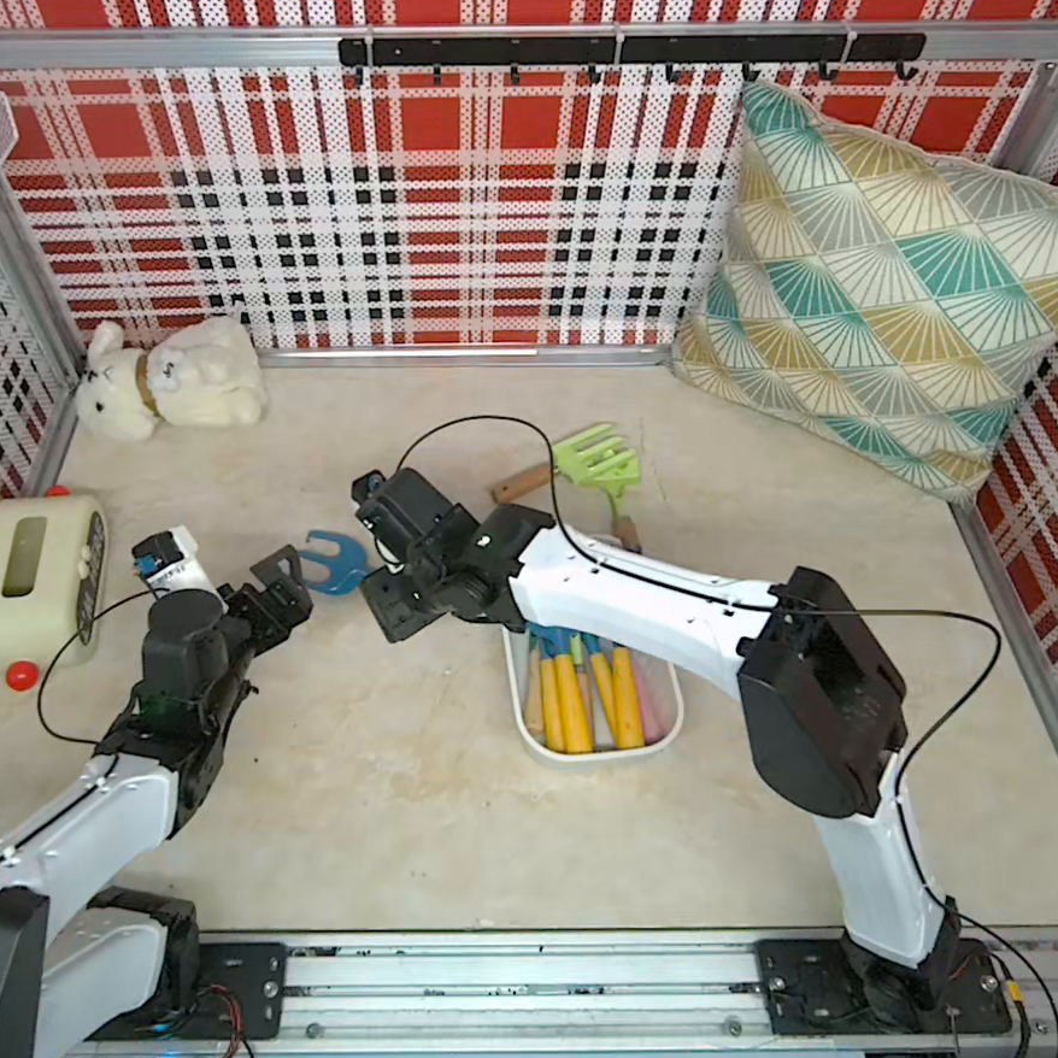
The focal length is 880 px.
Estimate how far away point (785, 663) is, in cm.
49.8
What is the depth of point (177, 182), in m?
1.07
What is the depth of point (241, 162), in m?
1.05
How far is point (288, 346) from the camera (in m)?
1.29
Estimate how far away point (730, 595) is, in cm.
54.0
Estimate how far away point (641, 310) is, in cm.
126.2
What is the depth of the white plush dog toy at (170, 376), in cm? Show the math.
True span ≈ 12.6 cm
Opposite edges: (169, 327), (172, 426)
Span in pixels = sqrt((172 - 169)^2 + (426 - 327)^2) = 99 px
Distance = focal length * true span / span in pixels = 880 * 12.6 / 99 = 112.0 cm
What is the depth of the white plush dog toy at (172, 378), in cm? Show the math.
True span ≈ 23.3 cm
Opposite edges: (77, 382), (267, 375)
Span in pixels = sqrt((267 - 77)^2 + (382 - 375)^2) = 190 px
Distance = focal length * true span / span in pixels = 880 * 23.3 / 190 = 107.9 cm
